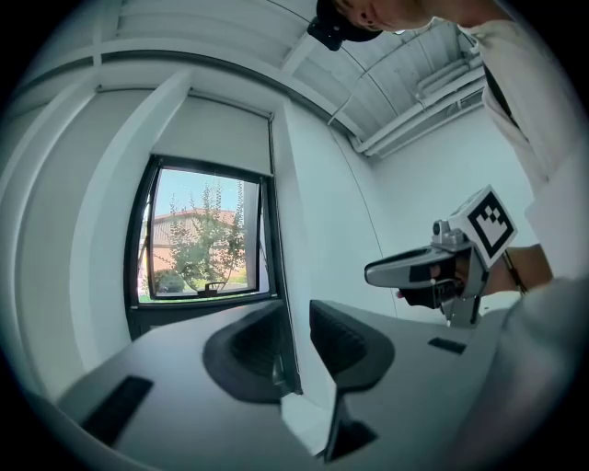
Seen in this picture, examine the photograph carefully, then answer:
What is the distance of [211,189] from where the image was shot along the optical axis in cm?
78.4

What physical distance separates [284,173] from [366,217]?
73.8 centimetres

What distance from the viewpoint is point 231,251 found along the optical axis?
0.84m

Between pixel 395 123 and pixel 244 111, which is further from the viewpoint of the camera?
pixel 395 123

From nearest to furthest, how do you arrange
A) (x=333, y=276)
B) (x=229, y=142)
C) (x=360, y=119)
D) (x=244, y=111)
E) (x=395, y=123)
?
(x=333, y=276) < (x=229, y=142) < (x=244, y=111) < (x=395, y=123) < (x=360, y=119)

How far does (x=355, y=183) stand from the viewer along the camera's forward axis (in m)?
1.15

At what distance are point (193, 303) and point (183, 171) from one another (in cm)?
75.2

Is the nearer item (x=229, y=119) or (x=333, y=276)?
(x=333, y=276)

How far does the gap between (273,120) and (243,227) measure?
3.281 feet

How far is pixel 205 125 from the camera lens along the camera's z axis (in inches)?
26.57

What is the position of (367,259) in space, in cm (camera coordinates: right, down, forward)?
(49.4, 17.8, 87.8)

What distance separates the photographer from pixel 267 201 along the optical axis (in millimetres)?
867

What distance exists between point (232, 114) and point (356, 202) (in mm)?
1211

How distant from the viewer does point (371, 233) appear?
3.378ft

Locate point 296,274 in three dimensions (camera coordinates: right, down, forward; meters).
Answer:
(0.006, 0.199, 0.658)

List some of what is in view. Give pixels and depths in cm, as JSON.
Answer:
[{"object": "blind", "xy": [226, 128], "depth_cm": 76.7}]

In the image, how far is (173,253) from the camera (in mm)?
636

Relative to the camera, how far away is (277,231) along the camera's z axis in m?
0.80
